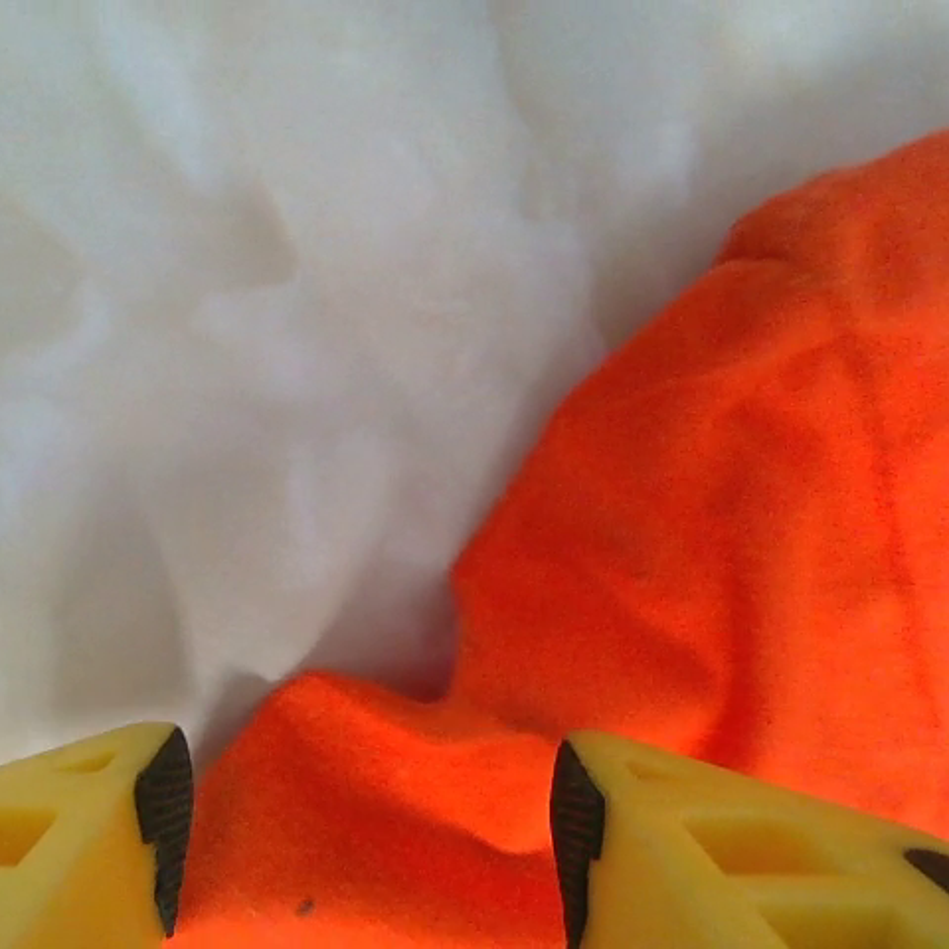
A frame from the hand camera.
### In the wrist image, what vertical offset does the orange cloth at (742, 564) have from the end effector's pointing axis? I need it in centimeters.
up 1.5

### Compared with the jaws, is the orange cloth at (742, 564) on the left or the right?
right

### How much more forward travel do the fingers need to be level with the orange cloth at (742, 564)? I need it in centimeters.
2.1

